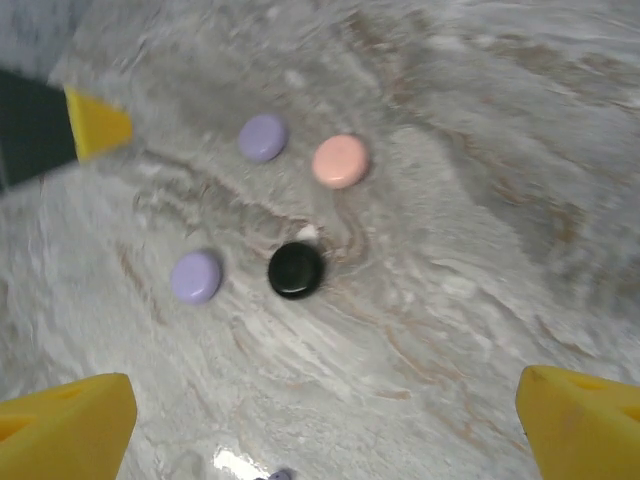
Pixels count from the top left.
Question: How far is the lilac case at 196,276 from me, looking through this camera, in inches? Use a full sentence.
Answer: Relative to the camera, the lilac case at 196,276 sits at a depth of 13.9 inches.

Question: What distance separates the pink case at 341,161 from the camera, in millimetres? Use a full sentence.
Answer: The estimated depth of the pink case at 341,161 from the camera is 337 millimetres.

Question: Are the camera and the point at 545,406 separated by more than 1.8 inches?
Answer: yes

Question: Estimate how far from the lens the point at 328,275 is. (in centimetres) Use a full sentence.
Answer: From the lens, the point at 328,275 is about 32.9 centimetres away.

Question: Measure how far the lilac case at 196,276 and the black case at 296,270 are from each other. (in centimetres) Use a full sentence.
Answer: The straight-line distance between the lilac case at 196,276 and the black case at 296,270 is 9.8 centimetres.

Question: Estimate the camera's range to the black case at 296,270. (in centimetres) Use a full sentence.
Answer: The estimated depth of the black case at 296,270 from the camera is 32.1 centimetres.

